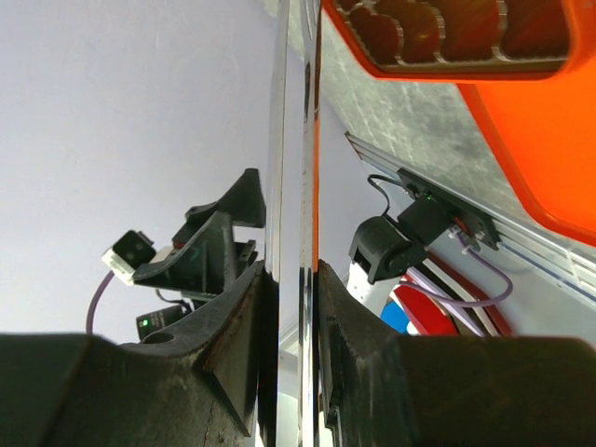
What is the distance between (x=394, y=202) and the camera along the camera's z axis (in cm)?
82.9

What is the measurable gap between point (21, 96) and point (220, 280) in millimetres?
493

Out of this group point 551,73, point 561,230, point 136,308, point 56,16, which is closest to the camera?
point 551,73

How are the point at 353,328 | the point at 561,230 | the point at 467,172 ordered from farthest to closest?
1. the point at 467,172
2. the point at 561,230
3. the point at 353,328

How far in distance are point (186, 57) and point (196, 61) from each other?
0.69 inches

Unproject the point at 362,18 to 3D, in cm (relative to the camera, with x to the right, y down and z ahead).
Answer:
(4.0, -14.0, 25.0)

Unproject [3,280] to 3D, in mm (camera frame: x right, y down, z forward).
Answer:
(-561, 110, 671)

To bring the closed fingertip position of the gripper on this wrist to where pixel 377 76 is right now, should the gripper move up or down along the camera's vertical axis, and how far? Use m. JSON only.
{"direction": "up", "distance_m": 0.124}

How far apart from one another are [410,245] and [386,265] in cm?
4.3

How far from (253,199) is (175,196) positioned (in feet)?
1.157

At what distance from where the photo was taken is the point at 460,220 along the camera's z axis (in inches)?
19.98

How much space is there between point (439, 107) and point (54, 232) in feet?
2.228

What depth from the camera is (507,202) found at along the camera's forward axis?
378 millimetres

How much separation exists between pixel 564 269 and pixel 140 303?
757 mm

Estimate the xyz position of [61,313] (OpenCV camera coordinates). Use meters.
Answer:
(-0.495, 0.187, 0.736)

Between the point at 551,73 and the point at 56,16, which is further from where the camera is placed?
the point at 56,16

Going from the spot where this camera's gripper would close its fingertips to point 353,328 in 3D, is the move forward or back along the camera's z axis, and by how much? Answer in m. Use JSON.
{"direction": "back", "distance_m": 0.070}

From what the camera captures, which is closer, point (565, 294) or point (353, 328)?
point (353, 328)

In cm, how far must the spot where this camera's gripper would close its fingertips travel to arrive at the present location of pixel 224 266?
20.6

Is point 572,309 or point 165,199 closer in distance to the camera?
point 572,309

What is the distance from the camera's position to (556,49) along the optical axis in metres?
0.132

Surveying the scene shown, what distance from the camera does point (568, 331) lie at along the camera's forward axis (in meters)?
0.492

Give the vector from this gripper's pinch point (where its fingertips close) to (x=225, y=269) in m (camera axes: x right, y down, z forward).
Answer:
(-0.069, 0.026, 0.192)

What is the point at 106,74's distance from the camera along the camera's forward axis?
0.587m

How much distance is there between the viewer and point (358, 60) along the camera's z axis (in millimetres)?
273

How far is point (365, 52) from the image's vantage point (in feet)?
0.880

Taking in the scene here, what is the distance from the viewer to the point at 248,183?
40.3 centimetres
